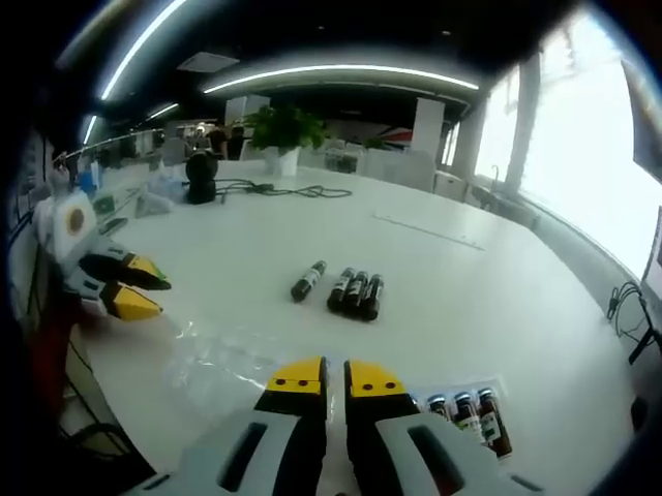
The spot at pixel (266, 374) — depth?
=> Its depth is about 15.0 centimeters.
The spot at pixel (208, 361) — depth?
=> Its depth is about 14.6 centimeters.
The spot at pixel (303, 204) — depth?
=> Its depth is about 54.5 centimeters.
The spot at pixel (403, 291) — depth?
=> Its depth is about 27.6 centimeters.
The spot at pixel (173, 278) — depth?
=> Its depth is about 22.5 centimeters.
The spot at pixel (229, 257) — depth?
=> Its depth is about 29.0 centimeters.
